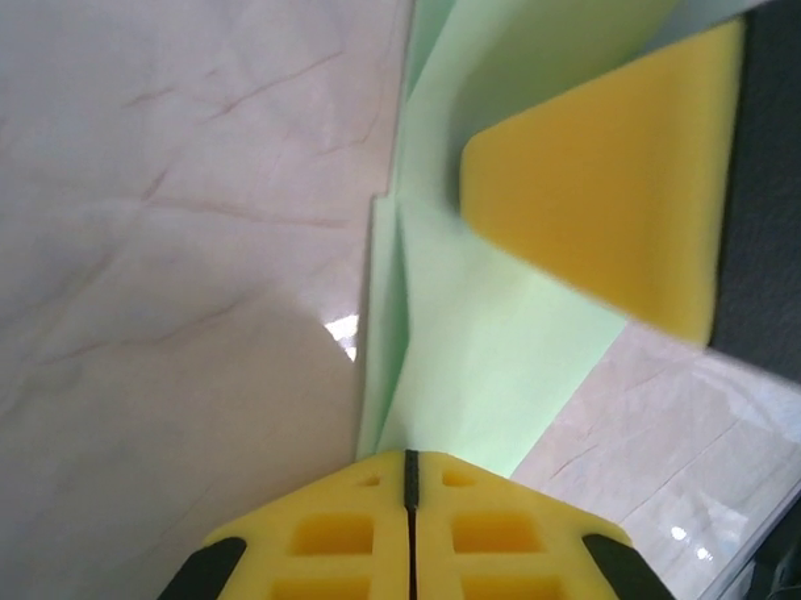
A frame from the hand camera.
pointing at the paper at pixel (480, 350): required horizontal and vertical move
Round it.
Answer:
1cm to the right, then 2cm up
